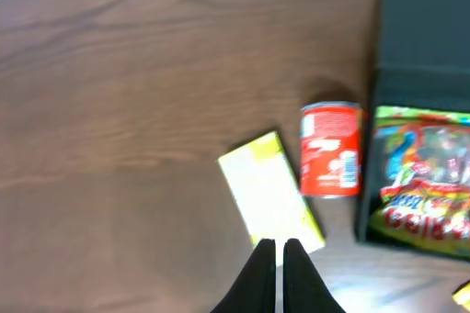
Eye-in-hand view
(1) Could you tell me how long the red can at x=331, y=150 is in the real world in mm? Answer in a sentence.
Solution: The longest measurement of the red can at x=331, y=150 is around 101 millimeters.
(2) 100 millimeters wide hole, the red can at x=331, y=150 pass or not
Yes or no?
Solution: yes
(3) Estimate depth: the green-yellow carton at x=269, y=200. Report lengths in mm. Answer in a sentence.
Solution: The z-distance from the camera to the green-yellow carton at x=269, y=200 is 354 millimeters.
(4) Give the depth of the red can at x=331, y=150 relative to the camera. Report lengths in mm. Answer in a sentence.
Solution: The camera's distance to the red can at x=331, y=150 comes out to 312 millimeters.
